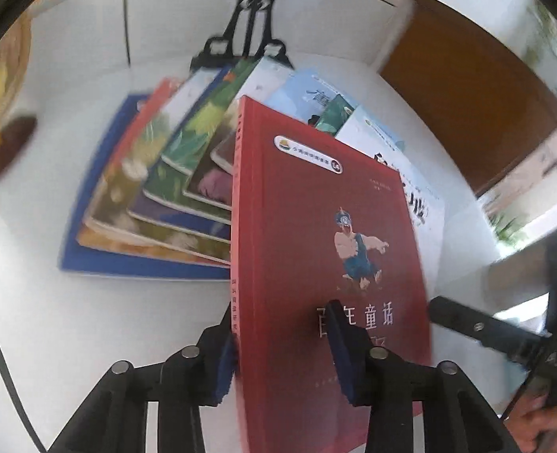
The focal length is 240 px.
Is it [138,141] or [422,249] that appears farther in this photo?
[422,249]

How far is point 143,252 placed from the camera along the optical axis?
0.15m

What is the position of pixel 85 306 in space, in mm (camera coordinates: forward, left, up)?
(130, 144, -55)

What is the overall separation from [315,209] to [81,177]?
8.57 inches

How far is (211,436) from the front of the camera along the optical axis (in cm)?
11.1

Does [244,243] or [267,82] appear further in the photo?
[267,82]

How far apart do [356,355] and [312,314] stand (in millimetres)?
50

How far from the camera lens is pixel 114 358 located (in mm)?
121

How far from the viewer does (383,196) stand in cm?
19.1

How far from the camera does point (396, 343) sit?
5.65 inches

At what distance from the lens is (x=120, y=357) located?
0.402 feet

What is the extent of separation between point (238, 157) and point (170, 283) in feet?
0.32

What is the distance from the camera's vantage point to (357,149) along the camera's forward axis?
0.20 metres

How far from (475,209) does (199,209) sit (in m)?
0.39

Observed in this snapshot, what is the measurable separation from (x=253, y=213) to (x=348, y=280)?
7.0 centimetres

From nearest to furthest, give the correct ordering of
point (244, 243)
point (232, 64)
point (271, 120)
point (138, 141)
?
point (244, 243)
point (271, 120)
point (138, 141)
point (232, 64)

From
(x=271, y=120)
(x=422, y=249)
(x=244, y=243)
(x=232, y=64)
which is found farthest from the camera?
(x=232, y=64)

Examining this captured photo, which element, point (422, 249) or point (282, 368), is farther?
point (422, 249)

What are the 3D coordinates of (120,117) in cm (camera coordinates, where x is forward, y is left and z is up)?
(20.7, 17.4, 12.4)

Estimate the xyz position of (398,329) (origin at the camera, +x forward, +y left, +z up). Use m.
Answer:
(0.149, -0.087, -0.074)

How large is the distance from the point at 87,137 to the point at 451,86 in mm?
541

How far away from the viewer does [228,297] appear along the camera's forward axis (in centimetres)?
16.1

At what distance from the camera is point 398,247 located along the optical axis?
0.18 meters
